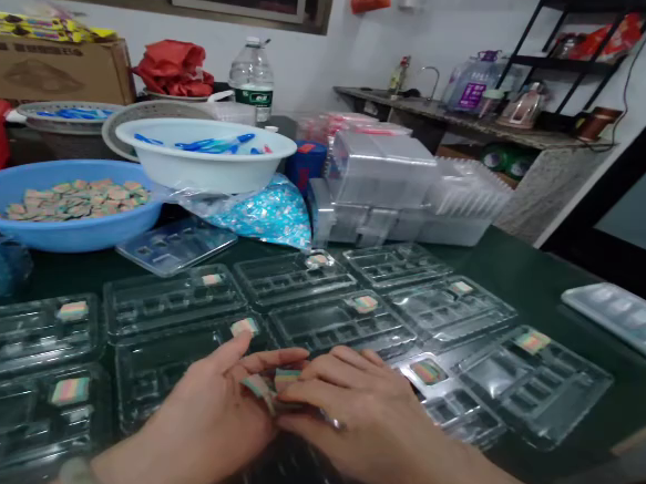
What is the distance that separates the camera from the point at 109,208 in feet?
1.776

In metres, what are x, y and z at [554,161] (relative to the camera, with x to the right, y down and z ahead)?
(0.931, -0.437, 1.433)

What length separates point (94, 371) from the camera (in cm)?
33.3

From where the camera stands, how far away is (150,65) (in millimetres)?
1087

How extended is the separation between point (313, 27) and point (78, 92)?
1.570 metres

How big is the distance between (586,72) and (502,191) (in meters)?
1.456

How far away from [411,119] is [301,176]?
4.430 feet

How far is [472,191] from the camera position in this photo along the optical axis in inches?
21.24

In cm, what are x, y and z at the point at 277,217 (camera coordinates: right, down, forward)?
(-7.5, -5.5, 56.2)

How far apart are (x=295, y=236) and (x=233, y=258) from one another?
11.7 centimetres

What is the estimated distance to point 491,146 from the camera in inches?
66.77

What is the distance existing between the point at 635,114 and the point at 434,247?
1474 millimetres

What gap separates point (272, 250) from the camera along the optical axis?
0.562m

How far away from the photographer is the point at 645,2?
1.205m

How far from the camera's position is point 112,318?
384 mm

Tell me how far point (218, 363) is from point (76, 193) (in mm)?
528

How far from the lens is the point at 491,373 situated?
398 millimetres

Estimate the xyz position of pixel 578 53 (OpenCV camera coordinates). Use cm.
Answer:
(103.5, -102.9, 141.5)
